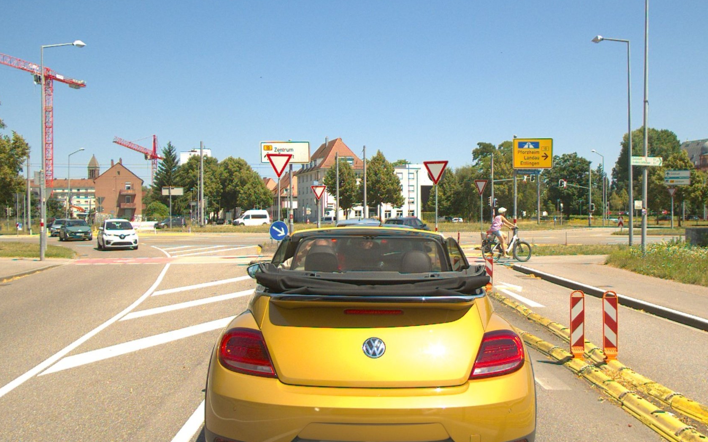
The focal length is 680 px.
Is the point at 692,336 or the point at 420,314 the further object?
the point at 692,336

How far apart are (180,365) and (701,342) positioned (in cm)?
642

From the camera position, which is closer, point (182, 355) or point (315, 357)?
point (315, 357)

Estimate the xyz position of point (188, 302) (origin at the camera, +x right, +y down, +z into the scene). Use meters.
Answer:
(-3.03, 1.43, 12.63)

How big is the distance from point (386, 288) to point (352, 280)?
0.68ft

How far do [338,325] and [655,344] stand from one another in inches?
253

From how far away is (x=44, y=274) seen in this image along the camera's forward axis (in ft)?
69.7

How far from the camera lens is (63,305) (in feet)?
42.4

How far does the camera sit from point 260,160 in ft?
81.6

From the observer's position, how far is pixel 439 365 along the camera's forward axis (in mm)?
3233

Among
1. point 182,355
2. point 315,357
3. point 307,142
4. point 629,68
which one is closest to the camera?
point 315,357

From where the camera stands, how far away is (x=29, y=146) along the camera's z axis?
35.7 meters

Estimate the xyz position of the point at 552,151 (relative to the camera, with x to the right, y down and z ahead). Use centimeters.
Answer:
(816, -271, 2770)

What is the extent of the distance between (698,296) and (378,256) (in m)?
9.83

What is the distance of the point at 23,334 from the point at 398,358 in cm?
794

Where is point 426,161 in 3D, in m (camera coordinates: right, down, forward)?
(2.30, -1.81, 21.60)

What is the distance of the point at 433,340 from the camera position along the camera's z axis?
339 centimetres

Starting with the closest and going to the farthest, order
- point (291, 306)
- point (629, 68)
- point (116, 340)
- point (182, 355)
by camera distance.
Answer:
point (291, 306)
point (182, 355)
point (116, 340)
point (629, 68)

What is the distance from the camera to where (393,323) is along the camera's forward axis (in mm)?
3412

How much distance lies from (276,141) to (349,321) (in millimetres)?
22468

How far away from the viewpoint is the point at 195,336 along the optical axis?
8953 mm

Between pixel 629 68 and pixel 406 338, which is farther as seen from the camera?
pixel 629 68

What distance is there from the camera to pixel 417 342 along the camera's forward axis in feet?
11.0
